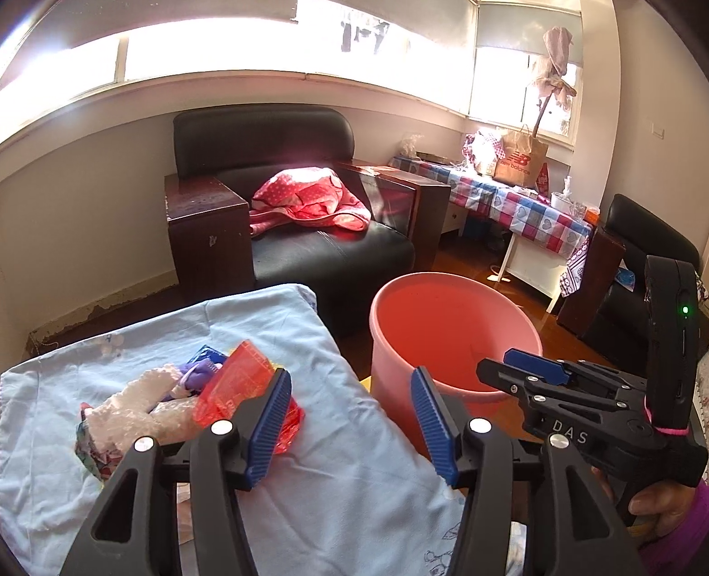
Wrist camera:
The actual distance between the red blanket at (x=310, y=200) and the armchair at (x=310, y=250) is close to 23.8 centimetres.
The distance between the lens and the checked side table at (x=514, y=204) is 123.5 centimetres.
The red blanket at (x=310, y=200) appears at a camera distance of 92.5 centimetres.
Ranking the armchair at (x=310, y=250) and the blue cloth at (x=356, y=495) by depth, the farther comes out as the armchair.
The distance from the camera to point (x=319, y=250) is 79.5 centimetres.
